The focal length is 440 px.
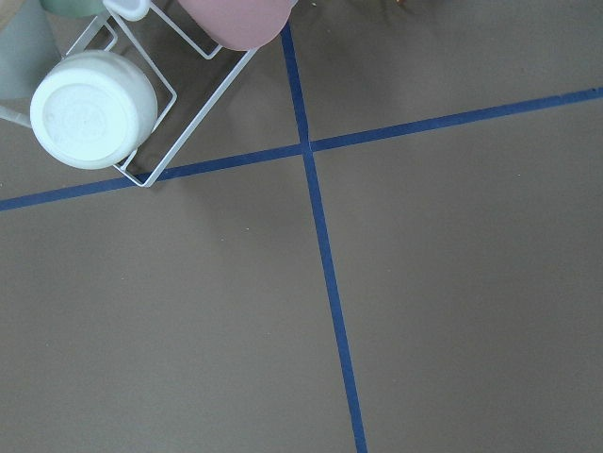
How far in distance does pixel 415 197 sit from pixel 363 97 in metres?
0.10

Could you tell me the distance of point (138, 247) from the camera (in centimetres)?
40.8

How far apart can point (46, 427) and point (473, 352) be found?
40.8 centimetres

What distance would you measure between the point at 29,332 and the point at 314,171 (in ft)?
1.01

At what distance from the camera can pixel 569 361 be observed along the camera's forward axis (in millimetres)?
399

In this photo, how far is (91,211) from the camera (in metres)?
0.41

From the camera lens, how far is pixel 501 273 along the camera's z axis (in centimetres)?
39.9

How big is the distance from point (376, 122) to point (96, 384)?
358 mm

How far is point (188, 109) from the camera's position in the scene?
1.321 ft

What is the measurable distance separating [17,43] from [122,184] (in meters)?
0.15

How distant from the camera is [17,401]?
0.42 m

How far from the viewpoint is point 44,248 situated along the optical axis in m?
0.41

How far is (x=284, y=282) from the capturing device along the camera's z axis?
40.5 cm

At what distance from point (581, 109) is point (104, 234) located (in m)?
0.45

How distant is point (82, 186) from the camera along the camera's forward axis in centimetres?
40.8

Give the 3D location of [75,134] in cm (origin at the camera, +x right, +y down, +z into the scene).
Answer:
(-13.0, -5.4, 25.1)

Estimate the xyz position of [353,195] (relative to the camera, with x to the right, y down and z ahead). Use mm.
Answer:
(47, -30, 401)

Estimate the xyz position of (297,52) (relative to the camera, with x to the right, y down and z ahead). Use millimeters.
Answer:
(-4, -160, 398)
